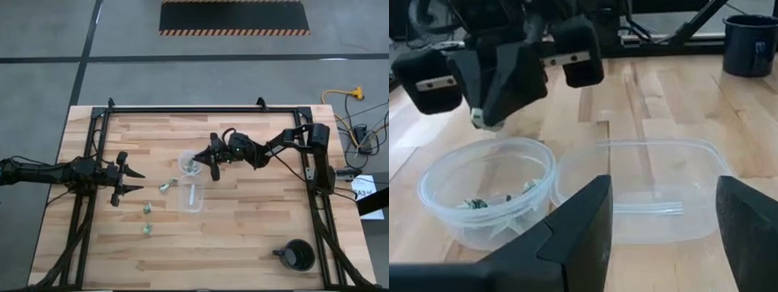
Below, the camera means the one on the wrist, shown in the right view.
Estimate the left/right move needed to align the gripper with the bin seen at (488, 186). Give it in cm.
left: 17.6 cm
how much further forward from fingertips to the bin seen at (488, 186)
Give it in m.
roughly 0.257 m
